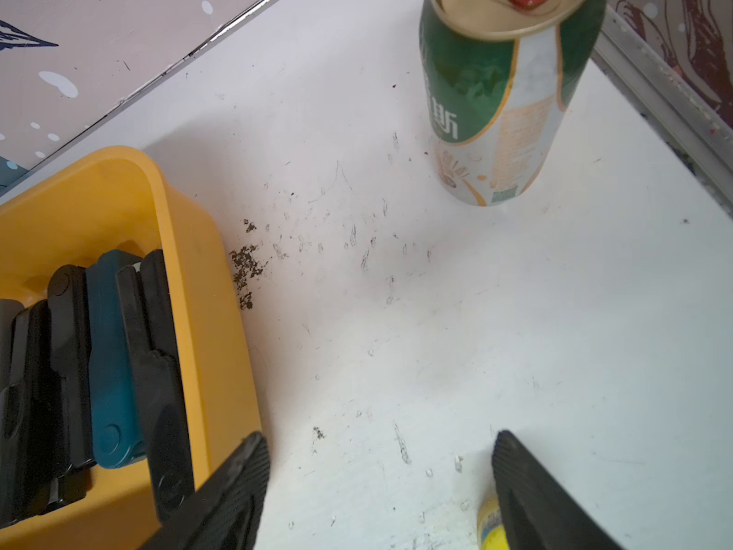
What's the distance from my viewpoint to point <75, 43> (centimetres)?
roughly 30.3 centimetres
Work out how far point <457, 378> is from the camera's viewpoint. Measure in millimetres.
roughly 184 millimetres
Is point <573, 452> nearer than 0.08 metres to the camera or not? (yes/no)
no
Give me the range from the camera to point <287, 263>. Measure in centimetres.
roughly 23.3 centimetres
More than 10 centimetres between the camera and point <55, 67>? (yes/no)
yes
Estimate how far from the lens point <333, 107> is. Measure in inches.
roughly 9.8 inches
